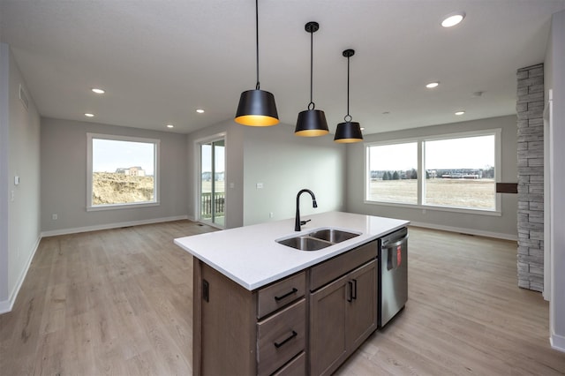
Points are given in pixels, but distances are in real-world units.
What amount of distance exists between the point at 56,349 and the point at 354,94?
14.3 feet

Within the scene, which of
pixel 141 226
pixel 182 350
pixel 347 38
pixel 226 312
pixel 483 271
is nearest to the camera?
pixel 226 312

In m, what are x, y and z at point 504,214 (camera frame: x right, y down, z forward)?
(4.62, 0.54, 5.03)

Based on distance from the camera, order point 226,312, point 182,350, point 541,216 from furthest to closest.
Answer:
point 541,216 > point 182,350 > point 226,312

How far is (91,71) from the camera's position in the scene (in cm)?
295

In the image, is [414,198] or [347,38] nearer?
[347,38]

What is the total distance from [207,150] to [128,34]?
445 cm

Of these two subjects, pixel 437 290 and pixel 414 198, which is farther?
pixel 414 198

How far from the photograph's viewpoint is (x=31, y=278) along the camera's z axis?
3.10 meters

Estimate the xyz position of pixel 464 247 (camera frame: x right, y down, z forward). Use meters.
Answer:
(3.36, 1.10, 4.45)

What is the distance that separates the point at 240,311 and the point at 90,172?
6325 millimetres

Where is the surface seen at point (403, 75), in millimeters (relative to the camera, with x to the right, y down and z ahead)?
(1545, -1432, 3076)

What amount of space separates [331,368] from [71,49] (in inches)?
143

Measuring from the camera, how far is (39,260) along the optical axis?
375cm

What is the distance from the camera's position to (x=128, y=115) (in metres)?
5.02

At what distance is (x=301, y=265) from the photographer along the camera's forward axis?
4.26ft

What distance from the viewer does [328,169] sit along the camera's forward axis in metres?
7.08

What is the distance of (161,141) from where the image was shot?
22.1 ft

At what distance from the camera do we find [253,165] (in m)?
5.20

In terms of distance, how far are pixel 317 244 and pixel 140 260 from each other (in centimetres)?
315

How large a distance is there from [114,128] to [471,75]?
23.6ft

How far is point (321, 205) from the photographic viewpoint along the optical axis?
686 cm

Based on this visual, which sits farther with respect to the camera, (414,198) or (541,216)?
(414,198)
